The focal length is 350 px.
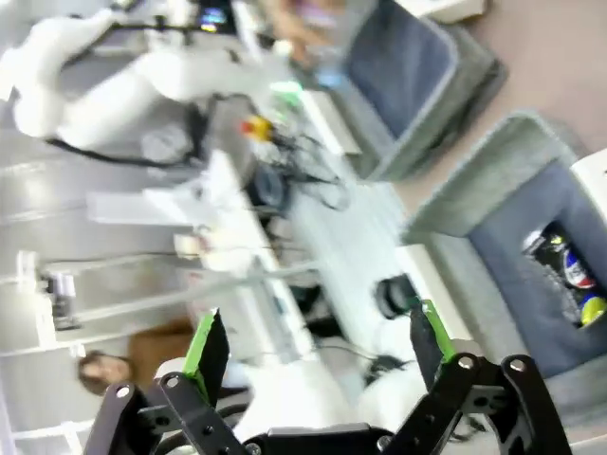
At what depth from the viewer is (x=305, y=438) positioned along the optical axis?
8.0 cm

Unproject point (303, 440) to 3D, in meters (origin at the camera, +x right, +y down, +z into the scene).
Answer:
(0.002, 0.053, 0.080)

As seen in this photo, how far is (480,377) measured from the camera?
8.7cm

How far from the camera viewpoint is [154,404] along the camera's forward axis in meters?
0.089

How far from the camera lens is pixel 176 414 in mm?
82

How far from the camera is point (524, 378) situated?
79 mm

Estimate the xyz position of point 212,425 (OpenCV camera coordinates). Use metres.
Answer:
(-0.022, 0.048, 0.078)

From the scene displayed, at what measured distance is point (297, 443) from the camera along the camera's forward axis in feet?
0.260

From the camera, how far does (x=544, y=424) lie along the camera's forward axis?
62 millimetres

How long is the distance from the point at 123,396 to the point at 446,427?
8.8 cm

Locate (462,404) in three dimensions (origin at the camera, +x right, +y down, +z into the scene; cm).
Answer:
(4.3, 4.4, 7.6)

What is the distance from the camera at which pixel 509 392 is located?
8.0cm

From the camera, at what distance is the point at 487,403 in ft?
0.284
